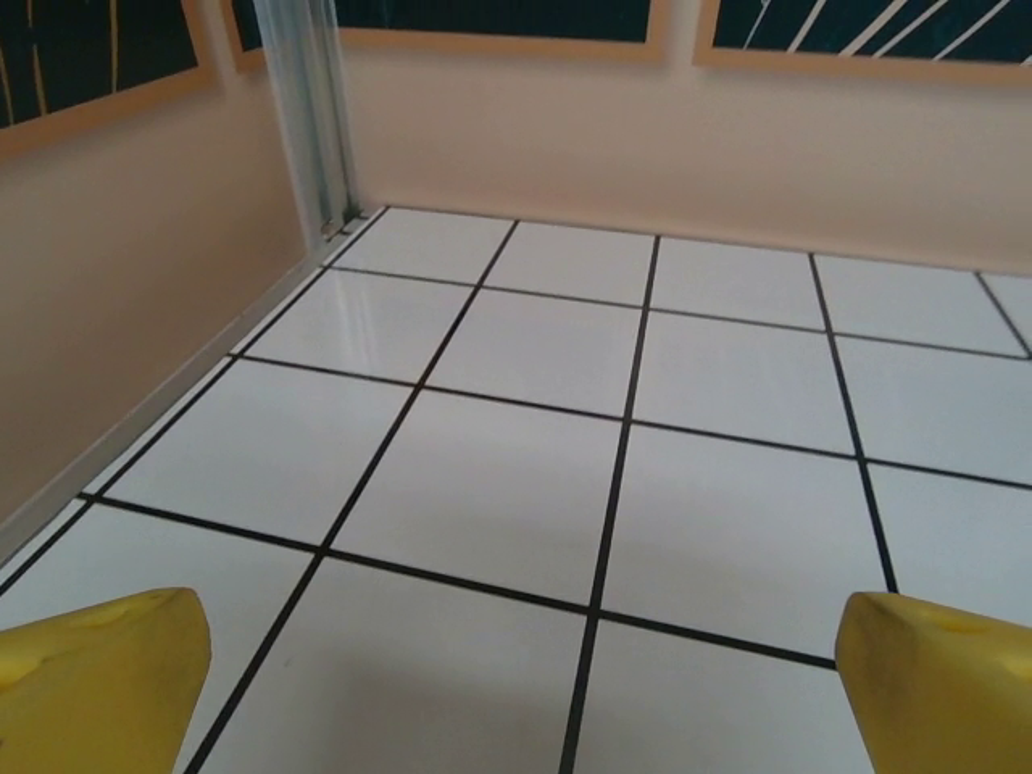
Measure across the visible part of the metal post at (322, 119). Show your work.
True size ≈ 5.0 cm
Edges: (282, 127), (345, 115)
Apparent size = sqrt((345 - 282)^2 + (127 - 115)^2) = 64 px
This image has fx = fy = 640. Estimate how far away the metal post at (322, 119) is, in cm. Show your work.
Depth = focal length * true size / apparent size = 640 * 5.0 / 64 = 50.0 cm
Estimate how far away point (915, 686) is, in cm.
7.8
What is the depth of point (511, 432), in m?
0.28
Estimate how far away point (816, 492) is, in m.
0.26
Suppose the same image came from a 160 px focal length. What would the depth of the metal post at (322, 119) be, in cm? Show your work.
Depth = focal length * true size / apparent size = 160 * 5.0 / 64 = 12.5 cm
